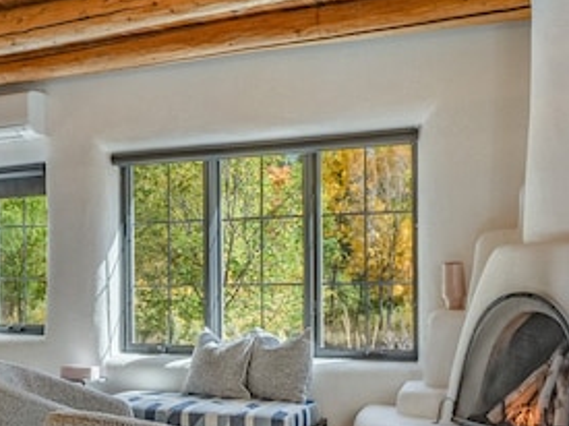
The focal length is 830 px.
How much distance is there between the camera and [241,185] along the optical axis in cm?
550

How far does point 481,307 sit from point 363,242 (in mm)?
1320

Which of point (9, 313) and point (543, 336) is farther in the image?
point (9, 313)

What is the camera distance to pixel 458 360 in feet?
13.3

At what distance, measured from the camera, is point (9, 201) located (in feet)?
20.1

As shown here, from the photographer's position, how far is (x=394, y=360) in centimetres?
501

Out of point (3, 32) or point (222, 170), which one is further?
point (222, 170)

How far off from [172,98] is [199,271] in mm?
1167

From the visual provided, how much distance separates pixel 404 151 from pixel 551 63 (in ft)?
4.21

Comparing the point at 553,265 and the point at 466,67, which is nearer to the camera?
the point at 553,265

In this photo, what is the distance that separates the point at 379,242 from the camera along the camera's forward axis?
518 centimetres

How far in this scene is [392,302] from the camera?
5.10m

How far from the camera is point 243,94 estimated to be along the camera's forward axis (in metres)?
5.37

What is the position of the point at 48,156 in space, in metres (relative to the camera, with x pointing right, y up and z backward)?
(-1.69, 0.41, -5.82)

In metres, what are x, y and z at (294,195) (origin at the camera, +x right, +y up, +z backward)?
(0.06, 0.11, -5.38)

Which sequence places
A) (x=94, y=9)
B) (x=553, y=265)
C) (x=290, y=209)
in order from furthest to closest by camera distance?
(x=290, y=209) > (x=94, y=9) > (x=553, y=265)

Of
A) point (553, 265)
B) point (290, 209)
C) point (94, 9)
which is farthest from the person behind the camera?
point (290, 209)

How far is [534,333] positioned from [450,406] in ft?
1.75

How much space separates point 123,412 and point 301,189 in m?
2.34

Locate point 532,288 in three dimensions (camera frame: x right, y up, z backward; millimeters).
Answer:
(1056, -335, -3732)

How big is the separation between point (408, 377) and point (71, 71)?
9.44 feet

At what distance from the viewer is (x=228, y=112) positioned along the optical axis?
5387 mm

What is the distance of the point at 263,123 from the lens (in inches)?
209
